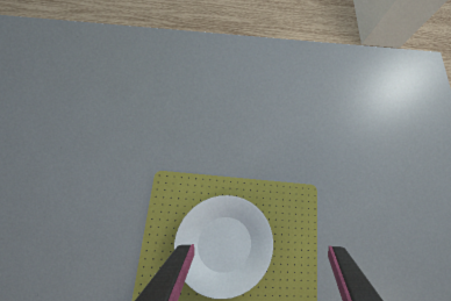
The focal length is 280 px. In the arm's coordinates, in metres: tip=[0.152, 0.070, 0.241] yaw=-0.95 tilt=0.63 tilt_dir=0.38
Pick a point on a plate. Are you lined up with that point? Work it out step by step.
Plate: at (226, 246)
Going straight down, the gripper lands at: (228, 241)
Offset right in the image ≈ -0.003 m
Offset up in the image ≈ -0.008 m
Image right, in the arm's axes = (cos(yaw), sin(yaw)) = (cos(-0.95), sin(-0.95)) = (0.582, -0.813)
Image up, in the arm's axes = (-sin(yaw), cos(yaw)) = (0.813, 0.582)
Move = offset right × image right + offset up × image up = -0.003 × (0.582, -0.813) + (-0.008) × (0.813, 0.582) = (-0.008, -0.002) m
New position = tip + move = (0.152, 0.070) + (-0.008, -0.002) = (0.144, 0.068) m
Length of the move = √((-0.008)² + (-0.002)²) = 0.008 m
Lined up (within 0.02 m)? 0.008 < 0.02, so yes
